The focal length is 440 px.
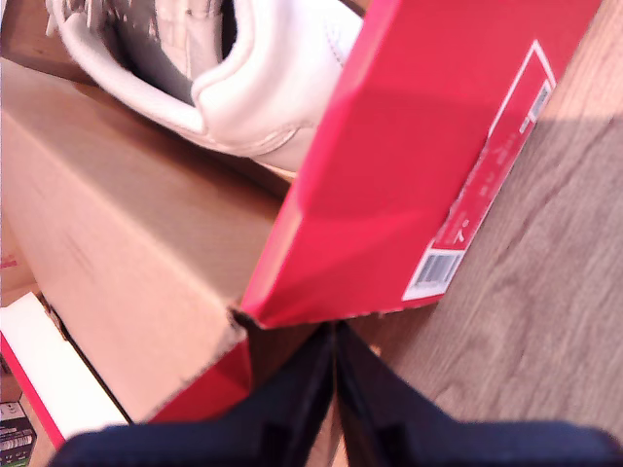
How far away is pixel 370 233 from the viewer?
0.104 meters

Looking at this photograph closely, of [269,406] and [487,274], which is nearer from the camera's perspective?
[269,406]

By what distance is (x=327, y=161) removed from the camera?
80mm

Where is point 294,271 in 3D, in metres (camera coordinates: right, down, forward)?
(-0.006, 0.006, 0.090)

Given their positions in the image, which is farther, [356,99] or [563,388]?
[563,388]

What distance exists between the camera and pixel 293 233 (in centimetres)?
8.3

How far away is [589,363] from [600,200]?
0.058m

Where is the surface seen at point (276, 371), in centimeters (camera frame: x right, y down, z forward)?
(-1.0, 3.0, 10.1)

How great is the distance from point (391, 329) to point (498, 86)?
0.118 meters

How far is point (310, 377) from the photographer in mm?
96

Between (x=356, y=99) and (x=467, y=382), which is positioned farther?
(x=467, y=382)

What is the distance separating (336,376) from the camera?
117mm

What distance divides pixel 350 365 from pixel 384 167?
46 mm

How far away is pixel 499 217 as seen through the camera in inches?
6.96

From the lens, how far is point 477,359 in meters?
0.178

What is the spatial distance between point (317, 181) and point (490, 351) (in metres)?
0.129

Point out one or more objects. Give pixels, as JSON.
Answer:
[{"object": "shoebox", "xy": [428, 146]}]

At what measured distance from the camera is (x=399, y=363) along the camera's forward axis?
198mm
